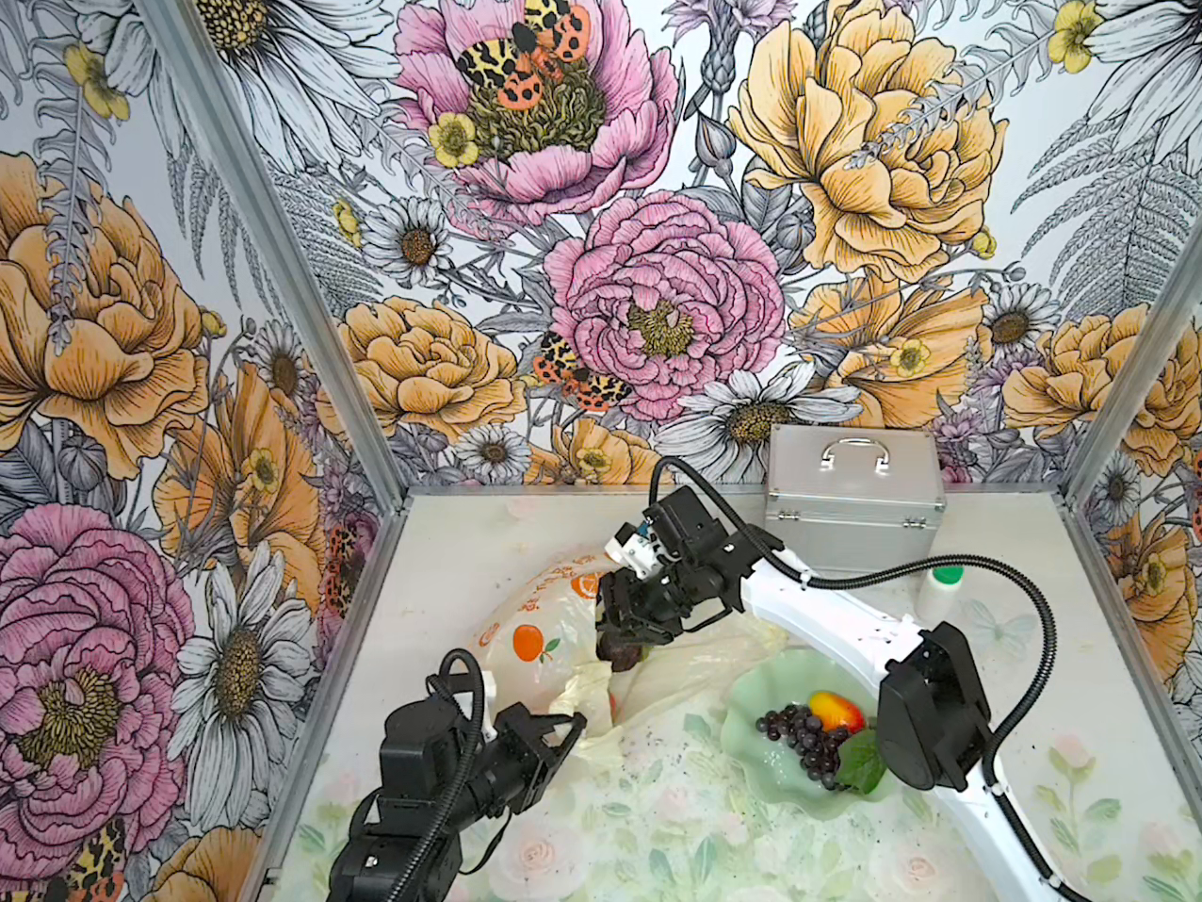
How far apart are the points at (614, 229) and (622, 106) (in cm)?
14.6
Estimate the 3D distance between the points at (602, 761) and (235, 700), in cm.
47.8
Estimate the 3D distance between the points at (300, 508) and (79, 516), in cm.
36.4
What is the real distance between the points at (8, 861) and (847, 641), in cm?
71.6
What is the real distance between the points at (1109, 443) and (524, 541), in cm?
98.1
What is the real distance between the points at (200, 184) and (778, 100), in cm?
66.9
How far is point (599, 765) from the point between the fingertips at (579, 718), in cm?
5.5
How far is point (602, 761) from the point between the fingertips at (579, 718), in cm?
5.5
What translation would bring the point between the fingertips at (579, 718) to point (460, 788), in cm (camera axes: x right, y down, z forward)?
-8.1, 3.0, -14.1
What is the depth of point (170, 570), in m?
0.76
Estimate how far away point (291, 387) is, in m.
0.99
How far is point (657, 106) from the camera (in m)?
0.84
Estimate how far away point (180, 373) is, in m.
0.78
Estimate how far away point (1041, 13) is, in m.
0.78
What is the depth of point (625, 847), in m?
0.85
